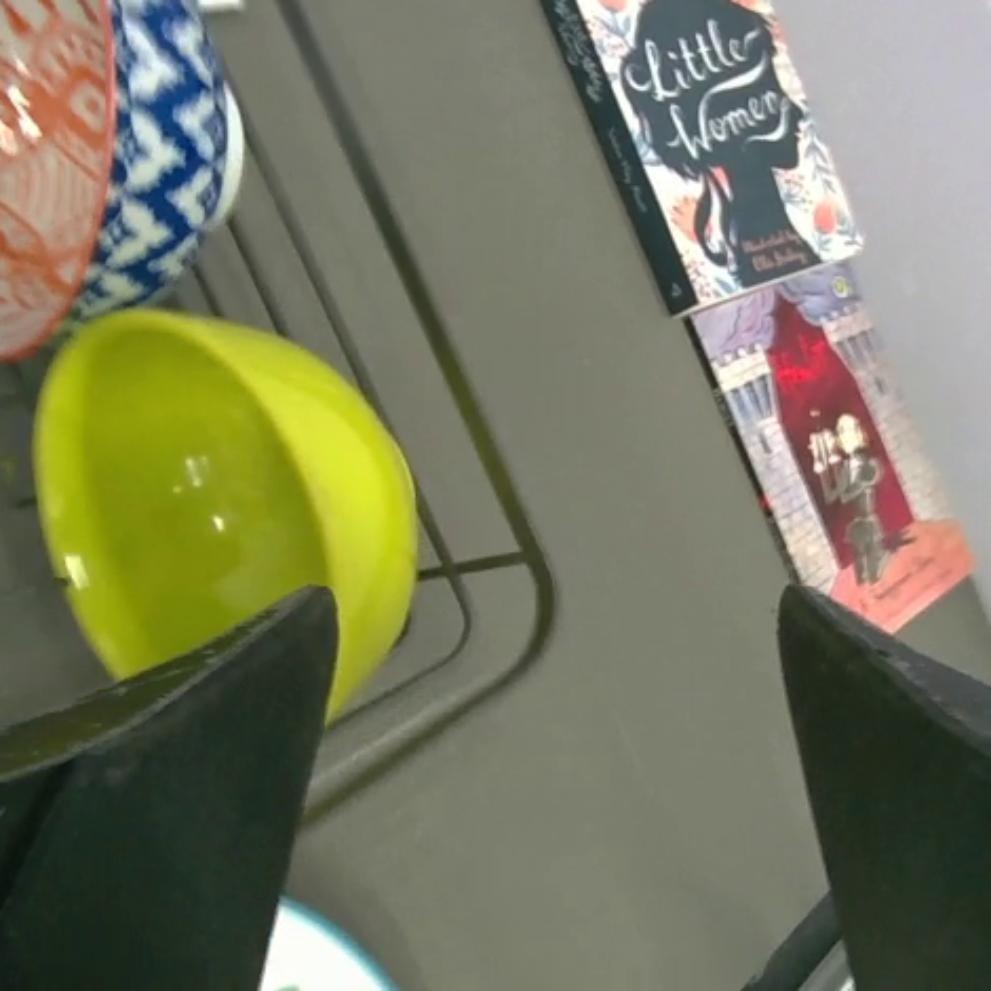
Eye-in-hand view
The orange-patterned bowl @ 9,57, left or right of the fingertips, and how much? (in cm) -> Left by 14.3 cm.
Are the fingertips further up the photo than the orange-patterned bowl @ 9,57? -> No.
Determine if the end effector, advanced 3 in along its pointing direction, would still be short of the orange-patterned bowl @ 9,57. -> Yes.
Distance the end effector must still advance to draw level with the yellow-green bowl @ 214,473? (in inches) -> 2.8 in.
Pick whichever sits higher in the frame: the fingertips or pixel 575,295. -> Pixel 575,295.
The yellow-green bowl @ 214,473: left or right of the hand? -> Left.
